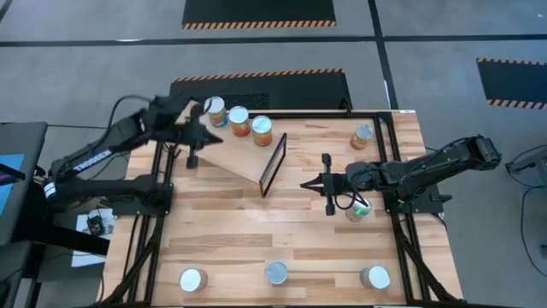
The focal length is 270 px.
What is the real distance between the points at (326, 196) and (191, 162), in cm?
39.5
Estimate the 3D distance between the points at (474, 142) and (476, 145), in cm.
1.0
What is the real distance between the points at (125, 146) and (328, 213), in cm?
56.2
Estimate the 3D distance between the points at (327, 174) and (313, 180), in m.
0.09
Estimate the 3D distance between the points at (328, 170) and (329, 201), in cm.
9.1
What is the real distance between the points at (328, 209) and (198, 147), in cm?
40.6
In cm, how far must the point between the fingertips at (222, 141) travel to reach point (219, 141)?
1.6
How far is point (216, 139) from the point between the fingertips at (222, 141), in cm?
2.5
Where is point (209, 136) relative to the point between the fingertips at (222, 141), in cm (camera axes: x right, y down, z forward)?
-3.1, -1.3, -3.3
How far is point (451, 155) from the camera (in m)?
0.69
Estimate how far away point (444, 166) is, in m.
0.70
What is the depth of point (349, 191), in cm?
77.8
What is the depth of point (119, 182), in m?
0.84
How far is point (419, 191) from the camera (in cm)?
88.2
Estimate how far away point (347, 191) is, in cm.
78.0
